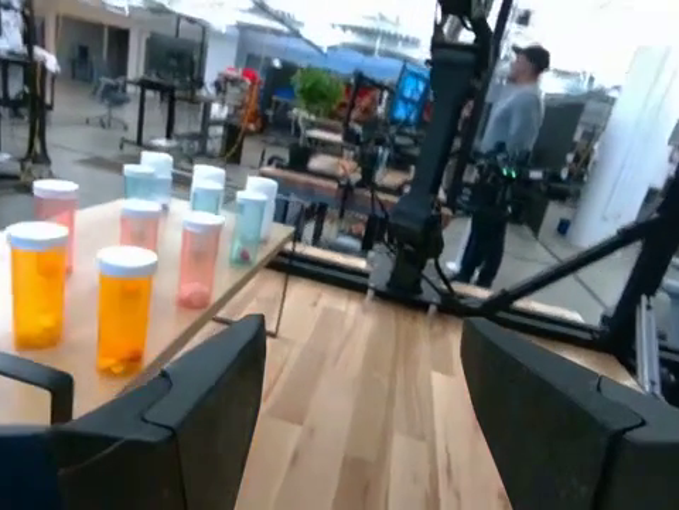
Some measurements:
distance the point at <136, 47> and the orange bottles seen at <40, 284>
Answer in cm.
My estimate is 556.0 cm.

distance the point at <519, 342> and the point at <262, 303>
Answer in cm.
My estimate is 60.8 cm.

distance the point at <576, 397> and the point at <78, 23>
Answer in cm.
My estimate is 602.3 cm.

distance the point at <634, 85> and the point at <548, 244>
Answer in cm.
My estimate is 170.8 cm.

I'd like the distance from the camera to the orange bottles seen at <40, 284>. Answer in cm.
It's about 22.2 cm away.

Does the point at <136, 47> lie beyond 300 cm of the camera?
Yes.

